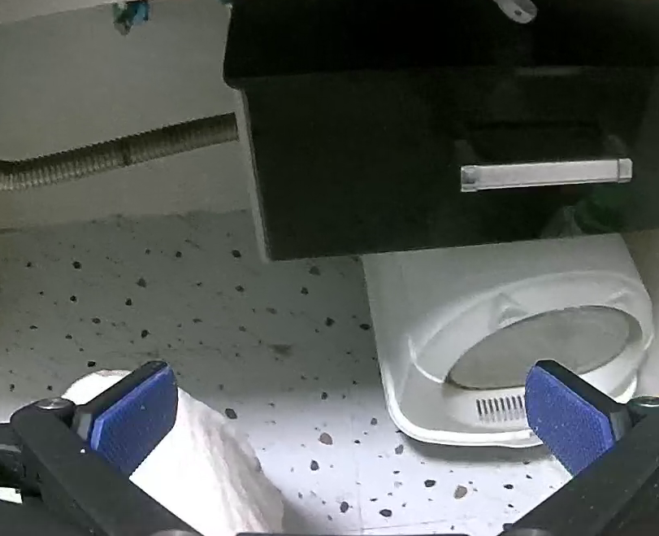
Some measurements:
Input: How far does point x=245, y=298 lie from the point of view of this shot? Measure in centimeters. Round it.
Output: About 104 cm.
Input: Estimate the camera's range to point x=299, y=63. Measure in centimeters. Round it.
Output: 41 cm.
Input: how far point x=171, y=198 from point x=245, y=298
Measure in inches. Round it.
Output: Just about 10 in.
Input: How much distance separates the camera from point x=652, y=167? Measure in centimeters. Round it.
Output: Looks like 49 cm.
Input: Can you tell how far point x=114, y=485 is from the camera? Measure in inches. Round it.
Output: 3 in from the camera.
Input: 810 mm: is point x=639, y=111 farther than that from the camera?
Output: No.
